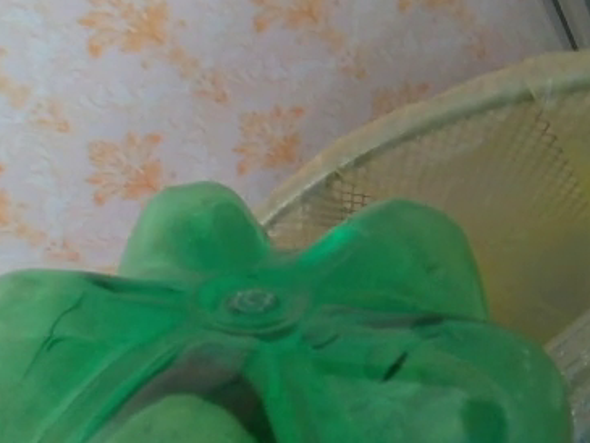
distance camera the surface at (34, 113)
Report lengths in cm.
34.6 centimeters
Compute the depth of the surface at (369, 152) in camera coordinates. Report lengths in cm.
18.6 centimeters
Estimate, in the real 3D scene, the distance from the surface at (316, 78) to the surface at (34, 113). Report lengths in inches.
6.7 inches
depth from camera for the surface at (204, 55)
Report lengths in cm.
36.7 centimeters
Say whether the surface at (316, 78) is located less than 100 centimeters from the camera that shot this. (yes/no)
Yes
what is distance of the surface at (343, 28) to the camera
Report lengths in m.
0.395 meters
